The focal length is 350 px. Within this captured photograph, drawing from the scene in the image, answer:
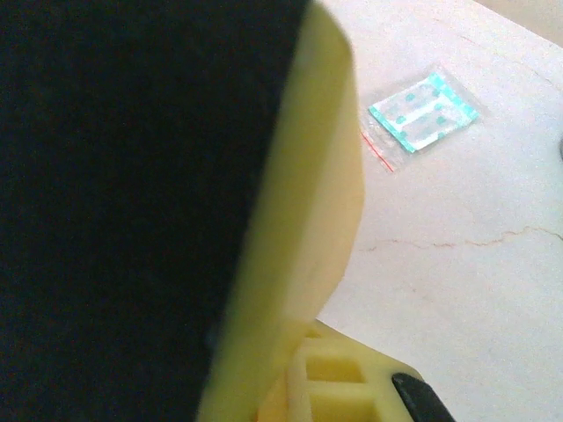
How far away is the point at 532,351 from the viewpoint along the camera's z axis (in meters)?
0.25

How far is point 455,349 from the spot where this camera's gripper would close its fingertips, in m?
0.21

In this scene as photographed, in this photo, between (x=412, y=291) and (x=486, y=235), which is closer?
(x=412, y=291)

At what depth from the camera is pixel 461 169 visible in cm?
31.5

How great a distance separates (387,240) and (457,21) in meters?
0.31

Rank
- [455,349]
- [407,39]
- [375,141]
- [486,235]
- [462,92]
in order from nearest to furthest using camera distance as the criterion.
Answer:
[455,349] → [486,235] → [375,141] → [462,92] → [407,39]

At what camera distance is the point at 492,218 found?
0.29 m

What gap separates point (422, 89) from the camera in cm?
35.4

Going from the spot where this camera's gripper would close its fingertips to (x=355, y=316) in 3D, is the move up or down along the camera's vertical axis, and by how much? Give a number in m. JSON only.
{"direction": "down", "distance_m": 0.044}

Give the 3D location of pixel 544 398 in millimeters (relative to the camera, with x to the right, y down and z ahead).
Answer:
(179, 127, 233)

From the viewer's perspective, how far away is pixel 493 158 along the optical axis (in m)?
0.32

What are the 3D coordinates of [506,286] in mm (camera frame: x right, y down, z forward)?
(177, 59, 267)

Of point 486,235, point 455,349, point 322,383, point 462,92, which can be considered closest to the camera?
point 322,383

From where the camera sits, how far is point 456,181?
1.012ft

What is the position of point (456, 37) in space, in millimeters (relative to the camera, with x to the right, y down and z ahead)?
(204, -201, 396)

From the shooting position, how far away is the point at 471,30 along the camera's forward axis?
1.324 feet

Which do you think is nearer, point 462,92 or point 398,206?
point 398,206

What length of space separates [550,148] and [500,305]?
0.573 ft

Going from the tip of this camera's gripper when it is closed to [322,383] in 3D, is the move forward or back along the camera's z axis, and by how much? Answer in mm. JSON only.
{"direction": "back", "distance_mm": 32}

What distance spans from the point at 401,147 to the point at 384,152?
0.02m

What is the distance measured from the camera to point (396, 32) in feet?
1.30

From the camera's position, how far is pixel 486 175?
1.025 ft

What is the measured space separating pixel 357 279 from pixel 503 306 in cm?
11.2

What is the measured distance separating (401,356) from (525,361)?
0.09m

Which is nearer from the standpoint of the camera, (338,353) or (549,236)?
(338,353)

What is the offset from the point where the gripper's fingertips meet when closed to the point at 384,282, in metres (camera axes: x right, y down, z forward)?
(0.080, 0.022, 0.172)

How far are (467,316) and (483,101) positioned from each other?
0.739 ft
